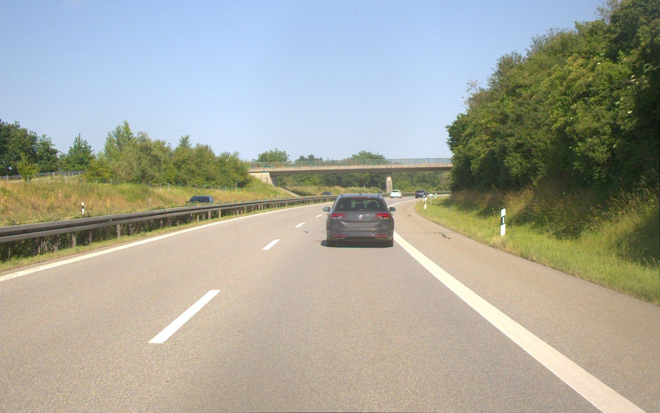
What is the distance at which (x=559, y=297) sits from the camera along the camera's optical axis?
55.6 ft

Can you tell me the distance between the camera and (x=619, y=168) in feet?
130

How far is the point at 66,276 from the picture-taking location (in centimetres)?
1940

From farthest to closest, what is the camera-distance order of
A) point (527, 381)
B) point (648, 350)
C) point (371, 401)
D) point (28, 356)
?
point (648, 350) → point (28, 356) → point (527, 381) → point (371, 401)

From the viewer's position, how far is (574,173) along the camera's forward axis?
165ft

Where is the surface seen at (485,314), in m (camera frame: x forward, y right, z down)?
(14.48, 1.94, 1.36)

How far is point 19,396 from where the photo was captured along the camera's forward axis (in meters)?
8.51

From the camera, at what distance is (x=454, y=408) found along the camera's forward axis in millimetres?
8260

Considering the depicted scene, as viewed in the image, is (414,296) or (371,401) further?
(414,296)

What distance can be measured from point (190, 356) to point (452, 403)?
3.02 metres

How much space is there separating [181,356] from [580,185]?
41593mm

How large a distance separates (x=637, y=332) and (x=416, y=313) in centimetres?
286

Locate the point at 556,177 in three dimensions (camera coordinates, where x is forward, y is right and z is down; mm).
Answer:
(56534, 10962, -1173)

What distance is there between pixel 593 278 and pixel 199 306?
8195mm

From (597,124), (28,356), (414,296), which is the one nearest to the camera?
(28,356)

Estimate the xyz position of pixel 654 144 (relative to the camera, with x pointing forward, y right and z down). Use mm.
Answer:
(37585, 10420, -1851)

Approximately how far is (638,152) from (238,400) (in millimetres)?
32029

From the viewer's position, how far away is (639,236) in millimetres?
32728

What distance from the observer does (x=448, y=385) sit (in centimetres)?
918

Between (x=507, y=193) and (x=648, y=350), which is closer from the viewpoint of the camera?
(x=648, y=350)

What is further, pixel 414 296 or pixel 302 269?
pixel 302 269

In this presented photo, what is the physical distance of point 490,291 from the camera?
17.6 meters

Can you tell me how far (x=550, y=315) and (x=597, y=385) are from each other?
4940 millimetres
